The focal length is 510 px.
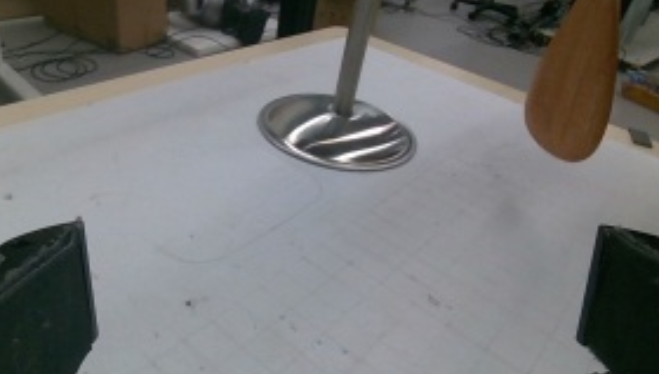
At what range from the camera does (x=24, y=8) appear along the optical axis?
2.30m

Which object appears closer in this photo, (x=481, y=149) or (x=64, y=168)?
(x=64, y=168)

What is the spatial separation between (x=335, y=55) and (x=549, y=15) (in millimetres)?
3427

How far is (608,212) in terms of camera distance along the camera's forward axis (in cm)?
44.8

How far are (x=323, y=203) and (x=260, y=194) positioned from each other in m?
0.05

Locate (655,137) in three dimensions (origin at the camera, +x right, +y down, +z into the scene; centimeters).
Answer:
(146.9, -21.9, 245.3)

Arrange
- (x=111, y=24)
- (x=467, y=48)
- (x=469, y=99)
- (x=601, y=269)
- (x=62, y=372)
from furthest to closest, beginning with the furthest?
(x=467, y=48) → (x=111, y=24) → (x=469, y=99) → (x=601, y=269) → (x=62, y=372)

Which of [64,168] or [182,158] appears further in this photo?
[182,158]

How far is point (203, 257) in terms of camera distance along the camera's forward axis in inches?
12.24

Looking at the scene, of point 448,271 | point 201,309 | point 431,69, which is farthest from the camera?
point 431,69

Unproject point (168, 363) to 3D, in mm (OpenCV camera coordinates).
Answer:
(-80, 87, 242)

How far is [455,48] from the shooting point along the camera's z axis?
3.10 metres

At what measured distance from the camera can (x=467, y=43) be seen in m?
3.19

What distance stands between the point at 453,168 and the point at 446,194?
4.7cm

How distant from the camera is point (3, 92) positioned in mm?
1714

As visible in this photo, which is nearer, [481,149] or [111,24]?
[481,149]

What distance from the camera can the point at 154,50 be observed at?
224.8 cm

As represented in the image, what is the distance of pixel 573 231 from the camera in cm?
41.4

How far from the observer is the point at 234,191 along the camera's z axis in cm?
37.5

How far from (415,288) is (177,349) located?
150 mm

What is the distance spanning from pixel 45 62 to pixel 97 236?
6.642 ft

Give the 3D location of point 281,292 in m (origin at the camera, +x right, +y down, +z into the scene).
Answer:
(-0.029, 0.063, 0.298)

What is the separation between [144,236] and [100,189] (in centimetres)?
6.3
